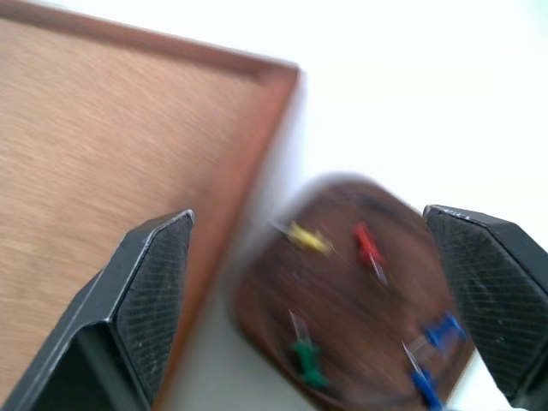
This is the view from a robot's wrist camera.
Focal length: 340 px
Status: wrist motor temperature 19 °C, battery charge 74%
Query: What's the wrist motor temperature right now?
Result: 19 °C
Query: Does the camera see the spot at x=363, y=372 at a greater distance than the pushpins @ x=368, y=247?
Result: no
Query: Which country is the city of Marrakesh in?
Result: Morocco
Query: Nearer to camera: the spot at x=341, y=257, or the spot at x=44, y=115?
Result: the spot at x=341, y=257
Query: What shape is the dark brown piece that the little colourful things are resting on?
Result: Roughly square with rounded corners
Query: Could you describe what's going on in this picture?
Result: A gripper's two dark, textured fingers reach in over a pale surface. Below them, a few colourful pushpins lie on a dark brown wooden dish or board, and part of a framed tan board fills the left side. The picture is rather blurry.
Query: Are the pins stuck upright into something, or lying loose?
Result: They're lying loose on their sides.
